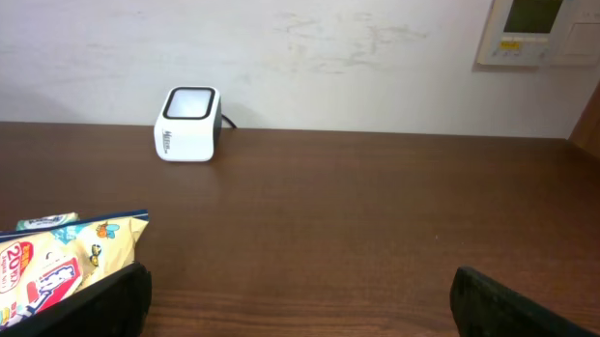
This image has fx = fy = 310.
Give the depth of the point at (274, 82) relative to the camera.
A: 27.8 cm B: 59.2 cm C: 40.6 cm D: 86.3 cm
B: 59.2 cm
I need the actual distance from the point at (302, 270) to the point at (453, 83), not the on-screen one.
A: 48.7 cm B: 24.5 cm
A: 48.7 cm
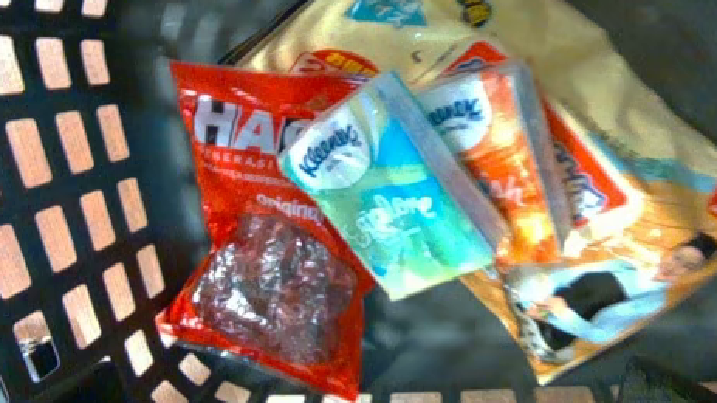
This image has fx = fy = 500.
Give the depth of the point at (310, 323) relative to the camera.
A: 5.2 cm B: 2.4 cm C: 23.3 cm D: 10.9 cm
C: 23.3 cm
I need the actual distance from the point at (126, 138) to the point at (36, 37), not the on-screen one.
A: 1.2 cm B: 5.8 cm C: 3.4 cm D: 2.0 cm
B: 5.8 cm
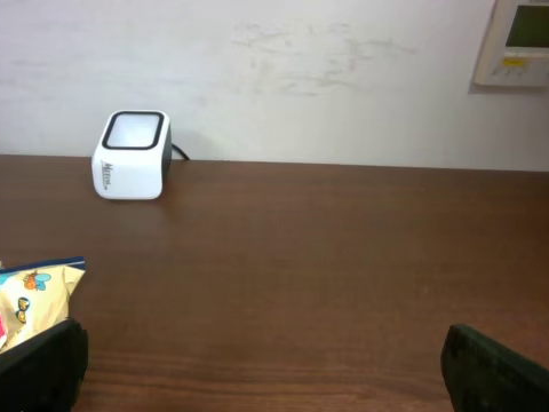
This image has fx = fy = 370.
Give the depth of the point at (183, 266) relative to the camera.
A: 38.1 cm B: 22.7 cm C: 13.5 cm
A: 38.1 cm
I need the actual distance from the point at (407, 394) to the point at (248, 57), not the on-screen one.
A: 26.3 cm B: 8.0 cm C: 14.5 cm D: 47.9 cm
D: 47.9 cm
